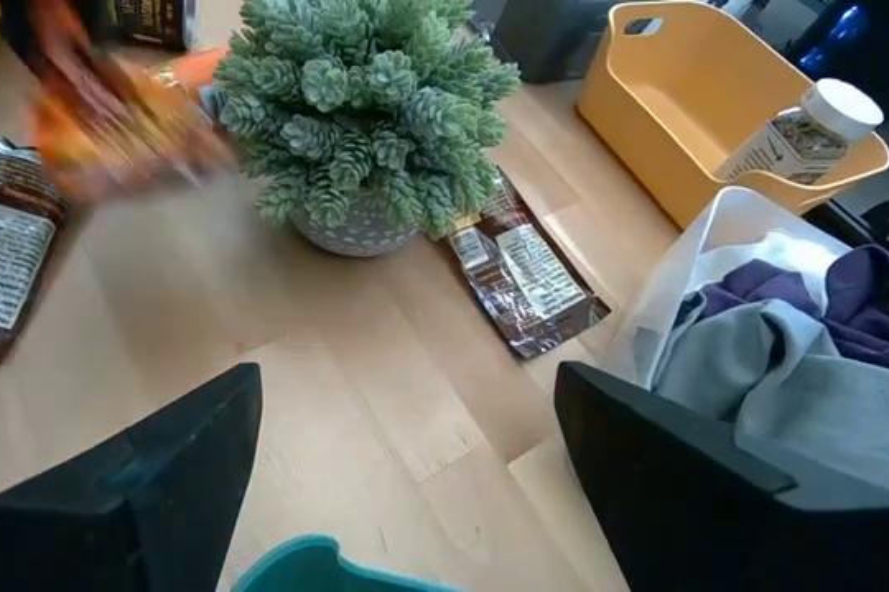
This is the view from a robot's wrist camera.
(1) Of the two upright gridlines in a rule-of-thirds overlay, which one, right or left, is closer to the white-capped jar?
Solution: right
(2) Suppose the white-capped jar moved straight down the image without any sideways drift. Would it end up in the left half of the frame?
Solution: no
